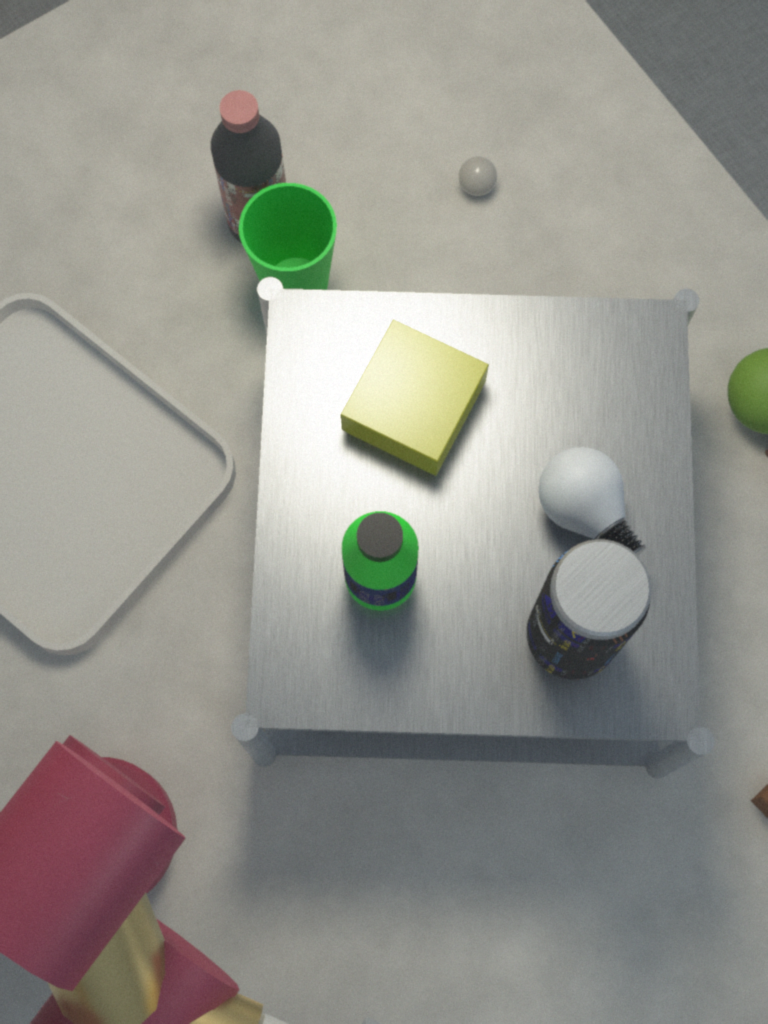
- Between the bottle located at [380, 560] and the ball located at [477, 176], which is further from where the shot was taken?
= ball
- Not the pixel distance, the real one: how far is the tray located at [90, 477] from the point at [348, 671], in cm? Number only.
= 33.9
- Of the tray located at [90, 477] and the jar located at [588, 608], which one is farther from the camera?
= tray
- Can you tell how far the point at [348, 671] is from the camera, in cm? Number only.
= 100.2
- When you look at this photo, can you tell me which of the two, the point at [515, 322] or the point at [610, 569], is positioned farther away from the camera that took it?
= point at [515, 322]
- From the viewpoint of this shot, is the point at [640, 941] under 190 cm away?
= Yes
